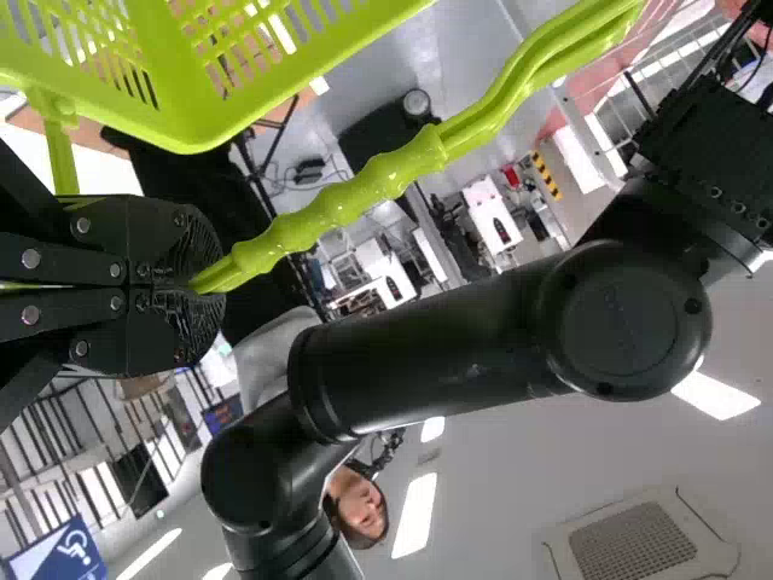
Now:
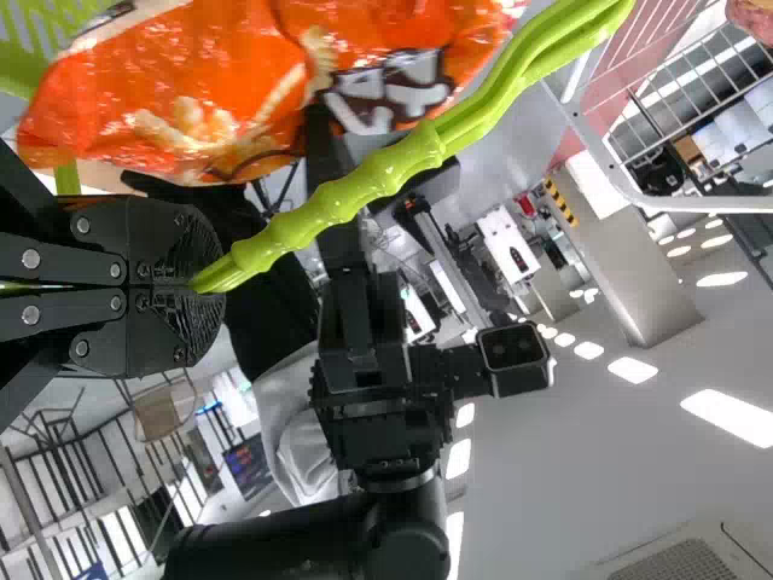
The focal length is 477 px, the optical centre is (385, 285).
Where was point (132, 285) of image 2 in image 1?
on the gripper
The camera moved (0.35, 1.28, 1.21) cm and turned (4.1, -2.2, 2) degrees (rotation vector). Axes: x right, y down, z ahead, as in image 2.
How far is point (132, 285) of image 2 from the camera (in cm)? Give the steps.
Same point in image 1: it moves with the camera, so can't triangulate
Estimated depth ≈ 16.3 cm
